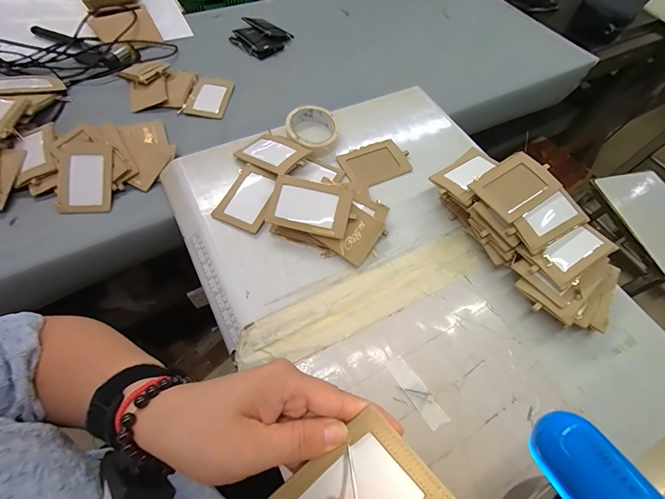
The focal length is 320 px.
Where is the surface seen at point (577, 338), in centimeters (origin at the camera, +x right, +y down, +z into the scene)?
(32.2, 11.7, 42.2)

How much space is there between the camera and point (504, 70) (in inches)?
31.71

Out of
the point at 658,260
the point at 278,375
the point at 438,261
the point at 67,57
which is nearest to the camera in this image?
the point at 278,375

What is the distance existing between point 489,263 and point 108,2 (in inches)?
38.09

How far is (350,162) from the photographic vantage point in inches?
20.79

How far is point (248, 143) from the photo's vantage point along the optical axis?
1.766 feet

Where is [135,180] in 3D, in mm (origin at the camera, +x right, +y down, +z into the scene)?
(-321, -112, 524)

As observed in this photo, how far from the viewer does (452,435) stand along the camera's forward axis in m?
0.35

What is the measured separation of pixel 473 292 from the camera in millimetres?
443

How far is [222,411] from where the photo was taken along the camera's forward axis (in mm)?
180

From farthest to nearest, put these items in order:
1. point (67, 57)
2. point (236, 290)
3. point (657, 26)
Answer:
point (657, 26), point (67, 57), point (236, 290)

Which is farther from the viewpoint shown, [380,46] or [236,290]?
[380,46]

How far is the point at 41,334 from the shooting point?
0.29 metres

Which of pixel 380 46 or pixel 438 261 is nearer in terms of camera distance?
pixel 438 261

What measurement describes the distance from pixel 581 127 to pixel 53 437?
5.574 ft

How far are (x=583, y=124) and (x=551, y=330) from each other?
1236 millimetres

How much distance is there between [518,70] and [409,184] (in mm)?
561

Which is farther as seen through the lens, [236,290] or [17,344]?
[236,290]

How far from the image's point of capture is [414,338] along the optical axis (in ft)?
1.33

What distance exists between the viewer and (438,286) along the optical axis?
1.449 feet

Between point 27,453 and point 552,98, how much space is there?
1.13m

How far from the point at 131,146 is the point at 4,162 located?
181 mm

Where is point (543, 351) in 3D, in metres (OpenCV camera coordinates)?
(0.270, 0.131, 0.411)
